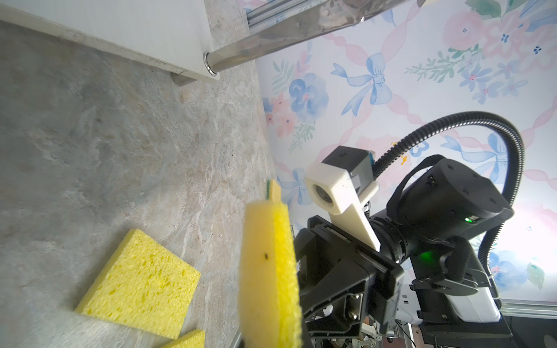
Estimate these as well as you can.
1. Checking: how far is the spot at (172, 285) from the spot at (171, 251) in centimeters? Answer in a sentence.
Going straight from the spot at (172, 285) to the spot at (171, 251) covers 4.1 centimetres.
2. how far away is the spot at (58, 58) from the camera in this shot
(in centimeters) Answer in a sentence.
The estimated depth of the spot at (58, 58) from the camera is 18.0 centimetres.
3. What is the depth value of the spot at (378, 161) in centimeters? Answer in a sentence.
The distance between the camera and the spot at (378, 161) comes out to 17.0 centimetres.
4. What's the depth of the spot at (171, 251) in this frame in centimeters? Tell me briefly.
The camera depth at the spot at (171, 251) is 26.7 centimetres.
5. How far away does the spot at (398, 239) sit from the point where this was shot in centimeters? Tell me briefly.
The depth of the spot at (398, 239) is 20.7 centimetres.
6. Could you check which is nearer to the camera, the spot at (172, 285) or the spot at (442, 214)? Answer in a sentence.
Of the spot at (172, 285) and the spot at (442, 214), the one in front from the camera's view is the spot at (442, 214).
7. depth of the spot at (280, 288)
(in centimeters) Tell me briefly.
The spot at (280, 288) sits 7.0 centimetres from the camera.
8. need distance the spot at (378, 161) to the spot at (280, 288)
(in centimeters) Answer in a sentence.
The direct distance between the spot at (378, 161) and the spot at (280, 288) works out to 14.3 centimetres.
